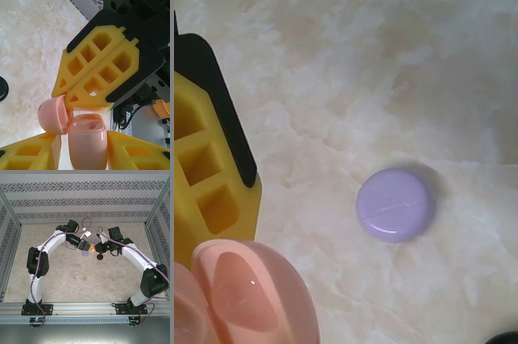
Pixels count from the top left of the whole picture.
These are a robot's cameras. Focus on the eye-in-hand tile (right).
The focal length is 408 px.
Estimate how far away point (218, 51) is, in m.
0.38
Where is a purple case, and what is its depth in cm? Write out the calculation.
Pixel: (394, 204)
Edge pixels: (366, 179), (423, 231)
Apparent span = sqrt((423 - 366)^2 + (231 - 179)^2) = 77 px
Real span: about 4.9 cm
Distance = focal length * real span / apparent span = 408 * 4.9 / 77 = 26.0 cm
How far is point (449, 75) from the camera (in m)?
0.29
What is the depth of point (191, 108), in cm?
9.7
